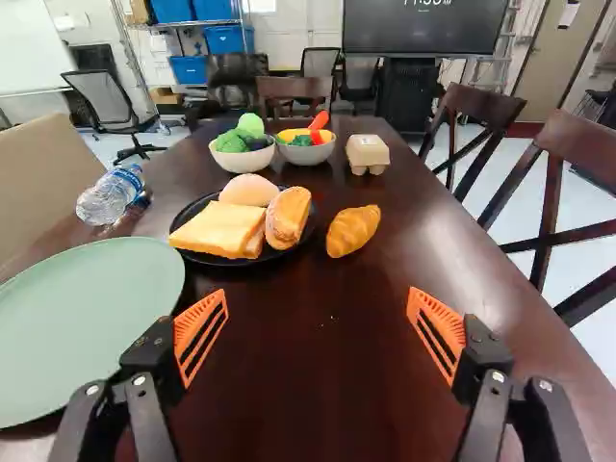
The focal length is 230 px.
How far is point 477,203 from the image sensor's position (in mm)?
1784

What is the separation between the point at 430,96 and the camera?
273.8 centimetres

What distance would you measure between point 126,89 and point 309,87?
13.697 ft

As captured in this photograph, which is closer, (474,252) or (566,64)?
(474,252)

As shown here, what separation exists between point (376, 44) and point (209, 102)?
2.058 m

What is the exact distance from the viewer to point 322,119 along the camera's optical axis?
0.657 meters

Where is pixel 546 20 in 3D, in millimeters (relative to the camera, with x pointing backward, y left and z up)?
(-2879, -3091, 2966)

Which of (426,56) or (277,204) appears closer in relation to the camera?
(277,204)

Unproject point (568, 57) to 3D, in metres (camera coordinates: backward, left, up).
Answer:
(-3.107, -3.636, 2.654)

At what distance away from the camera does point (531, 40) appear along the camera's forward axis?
3043mm

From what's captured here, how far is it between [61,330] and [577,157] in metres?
0.886

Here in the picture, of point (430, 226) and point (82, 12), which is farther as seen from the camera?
point (82, 12)

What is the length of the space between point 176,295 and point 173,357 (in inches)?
7.10

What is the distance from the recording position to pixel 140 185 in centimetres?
46.4

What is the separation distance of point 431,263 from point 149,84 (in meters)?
4.047

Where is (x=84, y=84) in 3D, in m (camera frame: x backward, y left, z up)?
(-1.830, 1.927, 1.298)

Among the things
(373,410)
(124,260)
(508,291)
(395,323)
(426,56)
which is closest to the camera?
(373,410)

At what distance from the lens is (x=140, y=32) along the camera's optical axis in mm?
2548

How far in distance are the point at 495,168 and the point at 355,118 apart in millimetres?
2071

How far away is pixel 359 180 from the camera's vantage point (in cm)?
55.6

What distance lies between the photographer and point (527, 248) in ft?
1.810

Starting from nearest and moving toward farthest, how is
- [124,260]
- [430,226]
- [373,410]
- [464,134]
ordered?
[373,410] < [124,260] < [430,226] < [464,134]

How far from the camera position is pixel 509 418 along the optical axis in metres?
0.101
